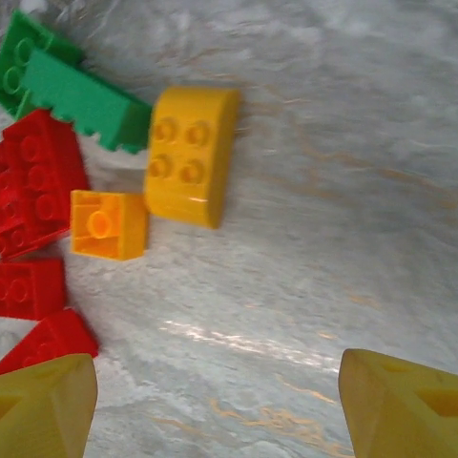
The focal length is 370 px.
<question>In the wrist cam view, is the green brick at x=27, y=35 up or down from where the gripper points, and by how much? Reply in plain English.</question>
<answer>Seen from the wrist camera, the green brick at x=27, y=35 sits off the gripper axis vertically, at 0.081 metres up.</answer>
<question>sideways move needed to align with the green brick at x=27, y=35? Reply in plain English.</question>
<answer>The lateral shift required before the jaws line up with the green brick at x=27, y=35 is 0.096 metres left.</answer>
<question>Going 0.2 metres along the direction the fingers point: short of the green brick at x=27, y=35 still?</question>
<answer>no</answer>
